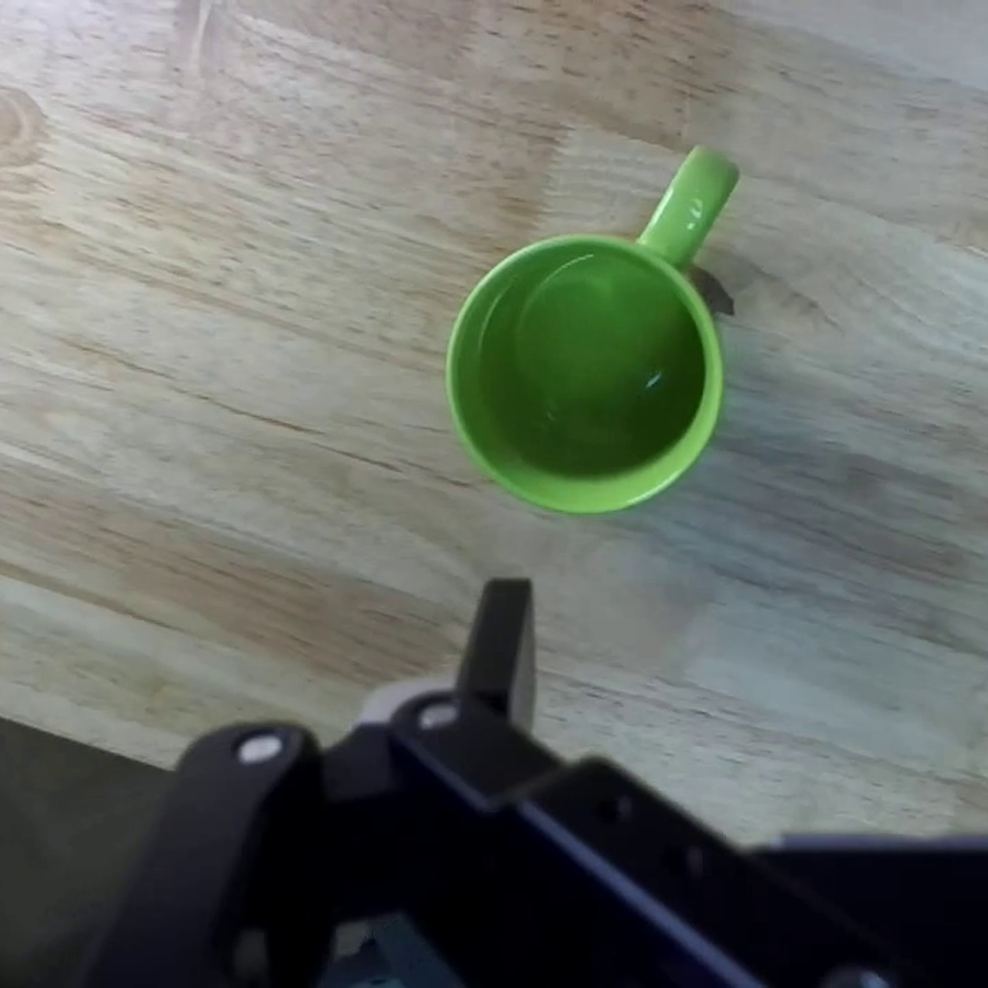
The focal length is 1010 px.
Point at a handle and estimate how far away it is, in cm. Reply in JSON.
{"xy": [703, 183], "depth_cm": 30.6}
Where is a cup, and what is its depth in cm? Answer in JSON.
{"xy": [587, 361], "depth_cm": 39.9}
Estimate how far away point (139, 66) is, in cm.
38.7
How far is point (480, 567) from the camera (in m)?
0.43
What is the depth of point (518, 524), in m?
0.42
